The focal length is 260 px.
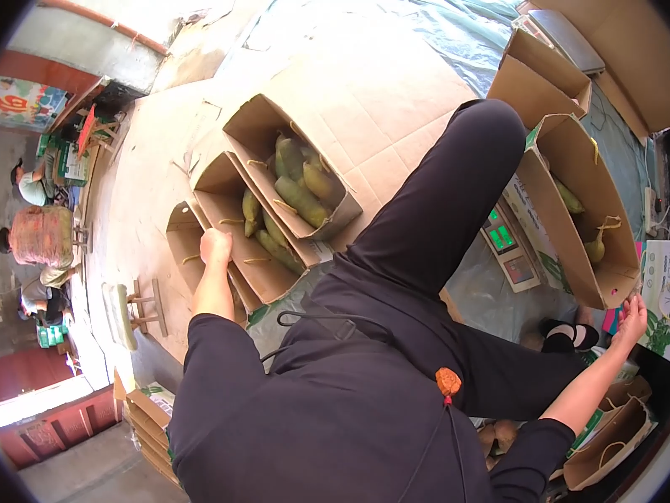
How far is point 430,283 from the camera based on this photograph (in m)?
0.371

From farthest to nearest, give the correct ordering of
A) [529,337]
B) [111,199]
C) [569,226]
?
[111,199], [529,337], [569,226]

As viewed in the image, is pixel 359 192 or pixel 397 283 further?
pixel 359 192

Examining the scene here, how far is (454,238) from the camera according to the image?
33.4 cm

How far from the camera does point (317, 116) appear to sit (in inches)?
30.20

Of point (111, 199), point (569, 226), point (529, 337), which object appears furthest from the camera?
point (111, 199)

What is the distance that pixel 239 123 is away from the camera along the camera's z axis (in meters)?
0.556

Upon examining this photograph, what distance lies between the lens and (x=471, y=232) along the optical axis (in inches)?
13.05

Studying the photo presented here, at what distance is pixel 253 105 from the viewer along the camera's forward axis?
1.779 feet

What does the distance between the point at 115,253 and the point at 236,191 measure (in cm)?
125.1

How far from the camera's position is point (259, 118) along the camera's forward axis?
1.959 feet

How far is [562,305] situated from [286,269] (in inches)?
35.01

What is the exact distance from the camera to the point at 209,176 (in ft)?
1.889

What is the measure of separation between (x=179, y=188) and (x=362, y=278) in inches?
38.90

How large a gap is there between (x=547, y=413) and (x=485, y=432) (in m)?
0.596

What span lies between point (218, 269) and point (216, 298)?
7.4 centimetres

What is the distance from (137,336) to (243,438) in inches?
60.73

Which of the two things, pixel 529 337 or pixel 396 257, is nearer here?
pixel 396 257

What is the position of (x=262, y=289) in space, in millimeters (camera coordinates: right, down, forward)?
(-164, 87, 562)

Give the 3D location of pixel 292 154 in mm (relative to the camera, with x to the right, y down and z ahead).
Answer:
(-107, -244, 608)

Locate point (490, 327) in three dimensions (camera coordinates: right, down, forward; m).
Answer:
(0.472, 0.232, 0.654)

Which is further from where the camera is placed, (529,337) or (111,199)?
(111,199)

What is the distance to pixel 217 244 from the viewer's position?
1.610 feet
